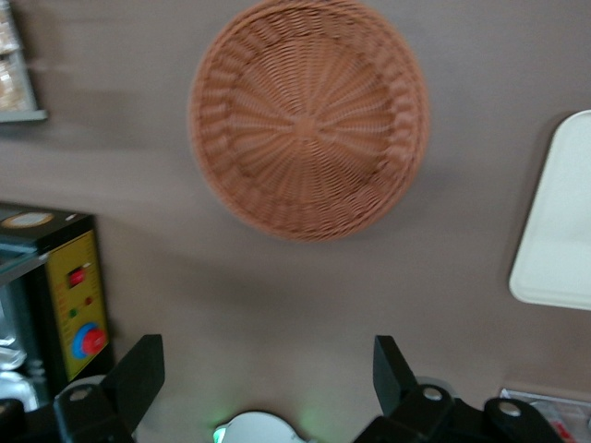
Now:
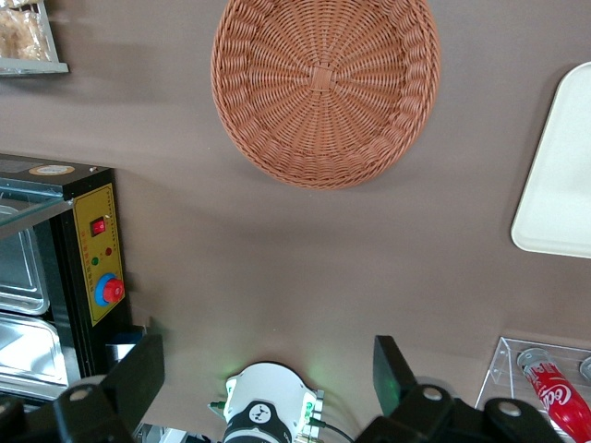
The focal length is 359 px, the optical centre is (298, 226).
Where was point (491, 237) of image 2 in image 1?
[488, 287]
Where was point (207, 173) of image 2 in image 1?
[190, 220]
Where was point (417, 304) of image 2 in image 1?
[412, 354]
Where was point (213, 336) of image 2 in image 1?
[200, 384]
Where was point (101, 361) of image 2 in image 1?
hidden
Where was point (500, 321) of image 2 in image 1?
[501, 373]
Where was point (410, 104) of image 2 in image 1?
[399, 153]
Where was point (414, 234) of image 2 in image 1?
[406, 284]
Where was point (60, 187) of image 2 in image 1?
[33, 242]
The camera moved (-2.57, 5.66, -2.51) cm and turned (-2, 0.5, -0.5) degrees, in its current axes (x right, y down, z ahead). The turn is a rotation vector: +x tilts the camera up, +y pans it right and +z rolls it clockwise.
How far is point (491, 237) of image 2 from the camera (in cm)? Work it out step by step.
In image 1: (488, 287)
Lens distortion: small
Corrected for the turn = (488, 287) rotated by (2, -0.5, 0.5) degrees = (483, 276)
Parallax in y = 276 - 237 = 39 px
Pixels from centre = 276 - 226 = 50 px
Depth = (focal length * move down - pixels from centre * move ahead) / parallax = (359 * 5.66 - 50 * (-2.51)) / 39 = (2031.94 - (-125.5)) / 39 = 2157.44 / 39 = 55.3 cm
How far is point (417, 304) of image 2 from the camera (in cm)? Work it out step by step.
In image 1: (412, 354)
Lens distortion: small
Corrected for the turn = (412, 354) rotated by (2, -0.5, 0.5) degrees = (406, 341)
Parallax in y = 341 - 304 = 37 px
Pixels from centre = 341 - 226 = 115 px
Depth = (focal length * move down - pixels from centre * move ahead) / parallax = (359 * 5.66 - 115 * (-2.51)) / 37 = (2031.94 - (-288.65)) / 37 = 2320.59 / 37 = 62.7 cm
